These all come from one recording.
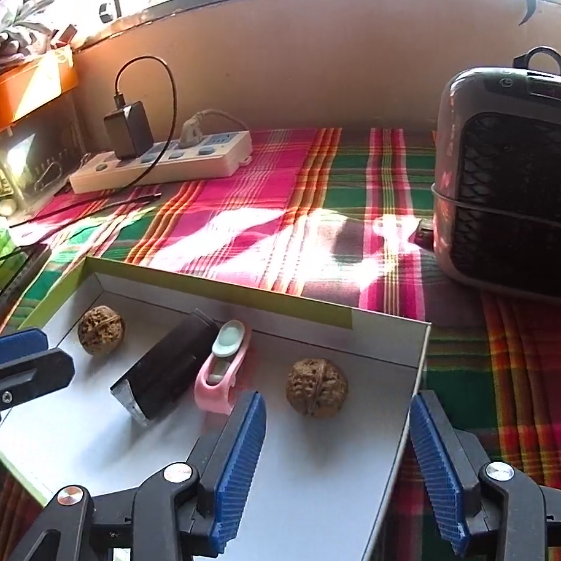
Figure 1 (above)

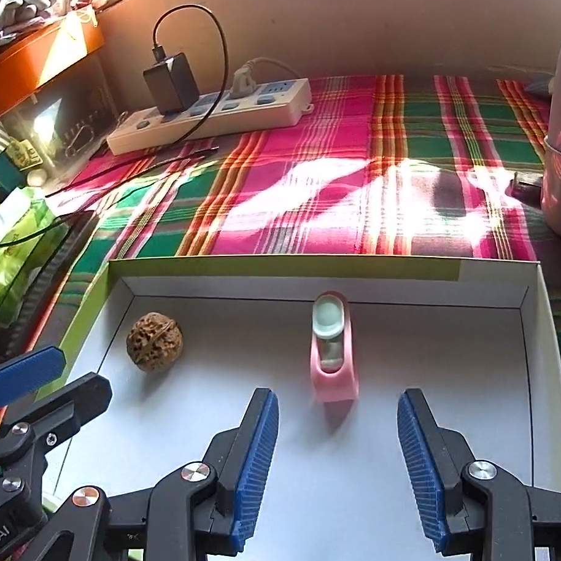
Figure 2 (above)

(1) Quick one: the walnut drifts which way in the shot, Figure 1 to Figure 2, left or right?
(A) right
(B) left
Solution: (B) left
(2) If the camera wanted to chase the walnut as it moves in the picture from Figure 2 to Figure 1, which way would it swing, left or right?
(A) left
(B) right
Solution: (B) right
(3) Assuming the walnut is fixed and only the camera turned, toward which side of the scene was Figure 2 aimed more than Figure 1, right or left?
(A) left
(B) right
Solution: (B) right
